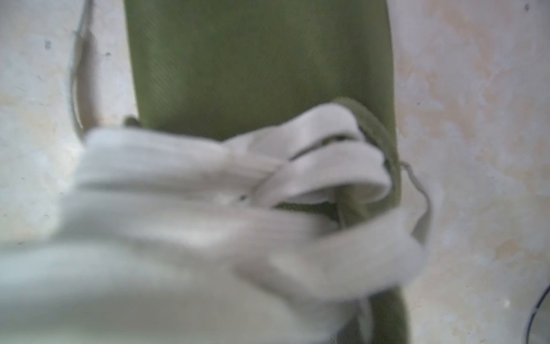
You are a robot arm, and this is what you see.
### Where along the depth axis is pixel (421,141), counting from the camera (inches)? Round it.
about 5in

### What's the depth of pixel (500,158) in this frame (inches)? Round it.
about 5in

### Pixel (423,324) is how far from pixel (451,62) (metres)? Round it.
about 0.18m

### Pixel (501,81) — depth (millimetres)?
about 119mm

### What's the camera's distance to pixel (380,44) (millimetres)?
about 107mm

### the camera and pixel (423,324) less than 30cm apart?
yes

